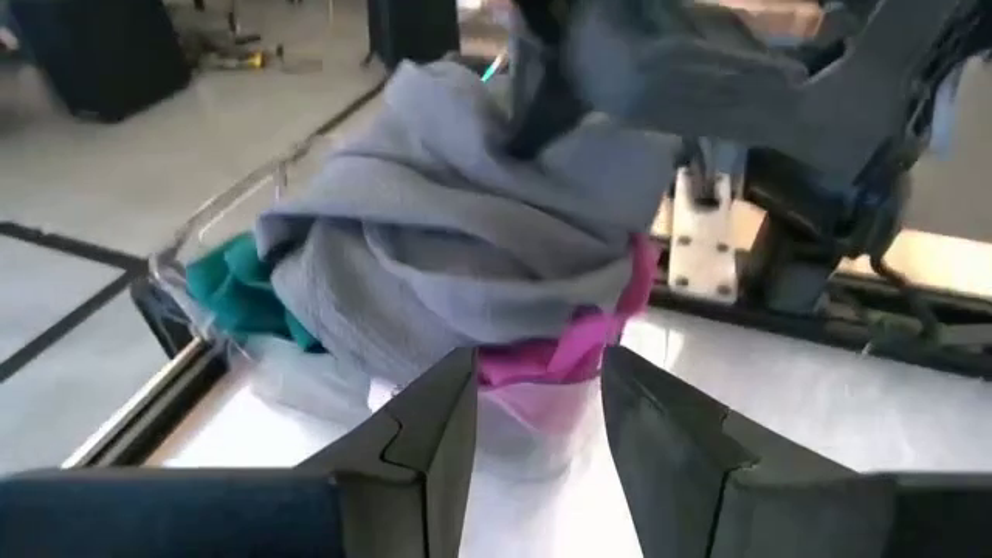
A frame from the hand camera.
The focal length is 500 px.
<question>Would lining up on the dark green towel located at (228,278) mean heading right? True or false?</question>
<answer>false</answer>
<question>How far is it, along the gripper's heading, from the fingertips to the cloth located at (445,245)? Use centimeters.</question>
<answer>About 9.6 centimeters along the axis.</answer>
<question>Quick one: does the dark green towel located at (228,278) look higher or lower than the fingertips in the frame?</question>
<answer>In the frame, the dark green towel located at (228,278) appears higher than the fingertips.</answer>
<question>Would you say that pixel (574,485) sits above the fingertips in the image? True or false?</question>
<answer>False.</answer>
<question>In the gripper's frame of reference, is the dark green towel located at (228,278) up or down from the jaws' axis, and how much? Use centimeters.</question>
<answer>Go 2.6 centimeters down.</answer>
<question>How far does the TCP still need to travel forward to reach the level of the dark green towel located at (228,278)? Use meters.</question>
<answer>Roughly 0.136 meters.</answer>
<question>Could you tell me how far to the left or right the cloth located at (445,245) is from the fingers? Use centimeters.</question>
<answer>Probably 3.2 centimeters to the left.</answer>
